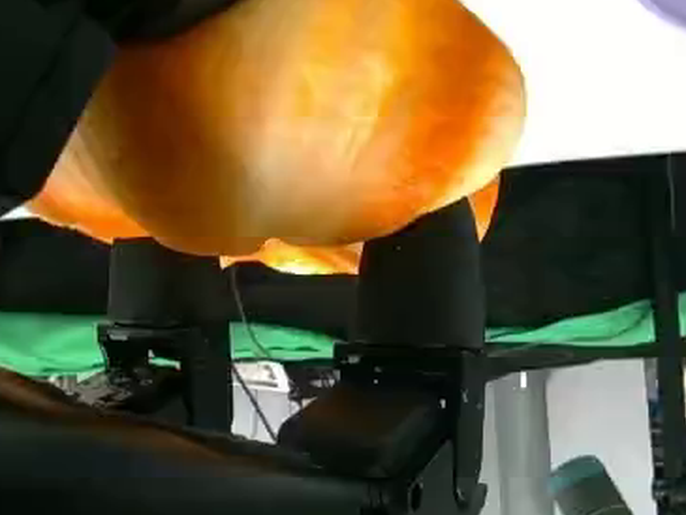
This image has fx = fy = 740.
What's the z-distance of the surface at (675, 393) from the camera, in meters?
0.721

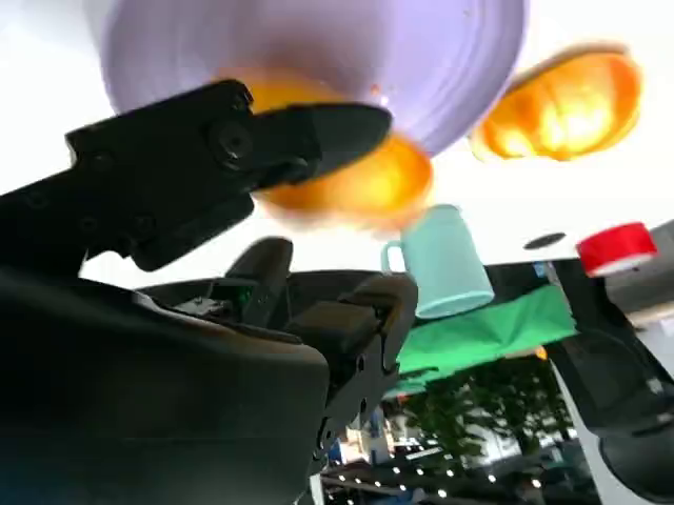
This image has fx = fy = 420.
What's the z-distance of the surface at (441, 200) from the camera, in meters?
0.405

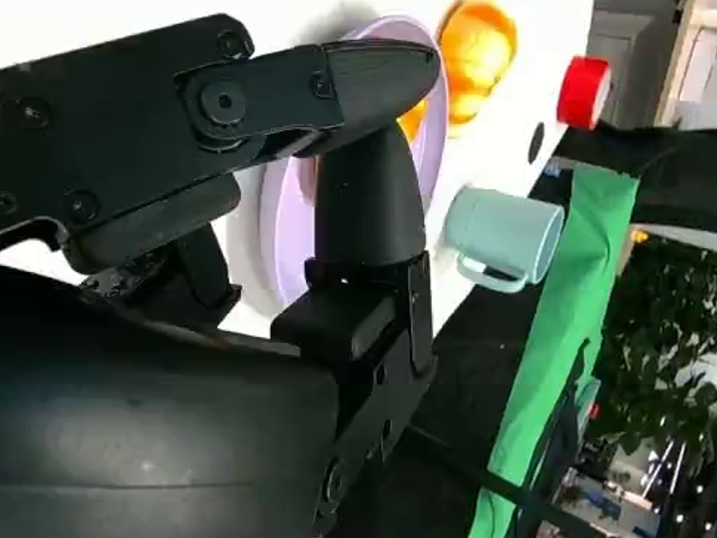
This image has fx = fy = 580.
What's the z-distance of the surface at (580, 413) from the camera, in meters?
1.454

